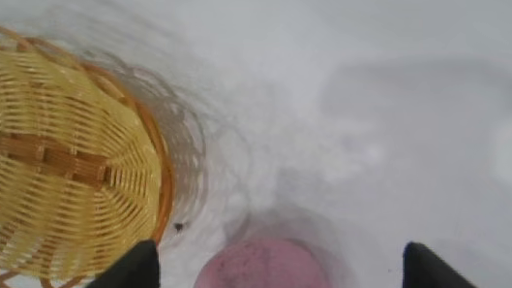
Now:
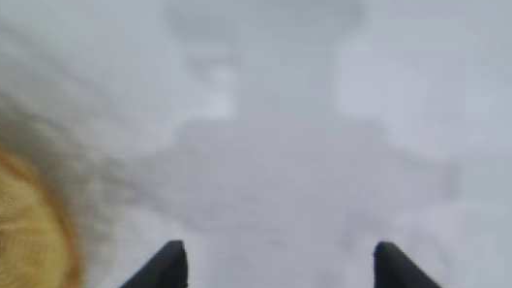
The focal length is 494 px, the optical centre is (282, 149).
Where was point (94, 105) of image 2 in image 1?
[186, 54]
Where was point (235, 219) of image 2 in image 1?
[316, 147]
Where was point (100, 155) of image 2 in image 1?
[193, 98]
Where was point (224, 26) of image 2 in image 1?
out of view
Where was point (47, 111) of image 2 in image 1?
[151, 64]
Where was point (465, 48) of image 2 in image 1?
out of view
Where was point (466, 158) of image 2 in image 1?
out of view
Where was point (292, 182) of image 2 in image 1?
[369, 103]
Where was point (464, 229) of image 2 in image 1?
out of view
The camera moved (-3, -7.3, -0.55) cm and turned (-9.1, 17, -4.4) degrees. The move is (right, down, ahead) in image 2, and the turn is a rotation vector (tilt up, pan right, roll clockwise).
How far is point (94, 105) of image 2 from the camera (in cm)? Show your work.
Same point in image 1: (186, 54)
Lens distortion: small
With the camera's turn undone = (186, 54) rotated by (9.1, -17, 4.4) degrees = (22, -62)
Parallax in y = -62 − 105 = -167 px
Pixels from centre = -62 − 149 = -211 px
Depth = (focal length × move down − pixels from centre × move ahead) / parallax = (494 × (-7.3) − (-211) × (-0.55)) / (-167) = (-3606.2 − 116.05) / (-167) = -3722.25 / (-167) = 22.3 cm
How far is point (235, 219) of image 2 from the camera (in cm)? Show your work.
Same point in image 1: (316, 147)
Lens distortion: small
With the camera's turn undone = (316, 147) rotated by (9.1, -17, 4.4) degrees = (170, 63)
Parallax in y = 63 − 219 = -156 px
Pixels from centre = 63 − 149 = -86 px
Depth = (focal length × move down − pixels from centre × move ahead) / parallax = (494 × (-7.3) − (-86) × (-0.55)) / (-156) = (-3606.2 − 47.3) / (-156) = -3653.5 / (-156) = 23.4 cm
